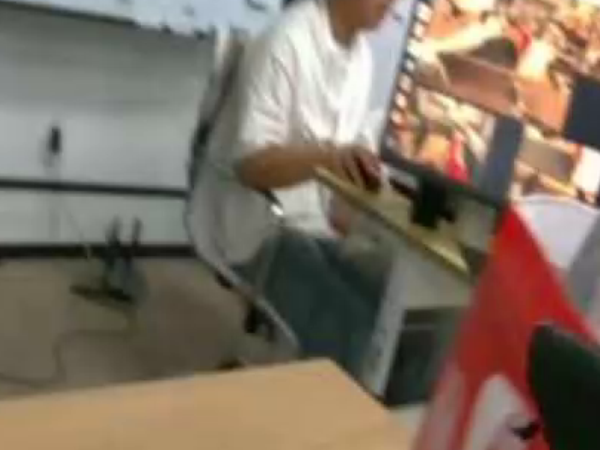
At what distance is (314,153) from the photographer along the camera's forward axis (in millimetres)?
1893

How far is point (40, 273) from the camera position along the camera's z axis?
2960mm

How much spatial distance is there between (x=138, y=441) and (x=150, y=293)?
2542 millimetres

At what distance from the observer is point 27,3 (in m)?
2.597

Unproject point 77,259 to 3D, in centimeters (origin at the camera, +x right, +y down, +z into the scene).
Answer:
(-101.1, 11.5, 318.0)

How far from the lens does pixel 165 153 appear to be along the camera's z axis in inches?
132.68

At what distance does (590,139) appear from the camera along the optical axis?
4.914 feet

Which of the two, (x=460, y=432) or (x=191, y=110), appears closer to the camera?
(x=460, y=432)

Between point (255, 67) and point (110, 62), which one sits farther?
point (110, 62)

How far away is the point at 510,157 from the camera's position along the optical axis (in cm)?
150.0

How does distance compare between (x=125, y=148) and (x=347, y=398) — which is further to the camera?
(x=125, y=148)

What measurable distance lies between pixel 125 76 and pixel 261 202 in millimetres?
1312

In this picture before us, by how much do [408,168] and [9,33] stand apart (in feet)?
6.135

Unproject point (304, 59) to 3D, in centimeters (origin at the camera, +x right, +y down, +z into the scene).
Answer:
(0.2, -34.1, 210.2)

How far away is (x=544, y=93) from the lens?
150.6 centimetres

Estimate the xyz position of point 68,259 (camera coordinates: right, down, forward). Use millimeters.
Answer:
(-1044, 113, 3152)

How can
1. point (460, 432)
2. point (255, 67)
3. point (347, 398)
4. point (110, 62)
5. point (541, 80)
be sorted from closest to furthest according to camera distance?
point (460, 432), point (347, 398), point (541, 80), point (255, 67), point (110, 62)

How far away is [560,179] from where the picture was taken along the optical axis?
1498 millimetres

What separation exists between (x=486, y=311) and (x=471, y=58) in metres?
1.207

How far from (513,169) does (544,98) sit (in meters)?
0.116

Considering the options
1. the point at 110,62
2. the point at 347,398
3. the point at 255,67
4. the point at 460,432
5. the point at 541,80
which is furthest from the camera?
the point at 110,62

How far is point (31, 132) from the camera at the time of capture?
9.520 ft

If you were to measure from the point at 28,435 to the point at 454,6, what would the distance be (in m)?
1.139
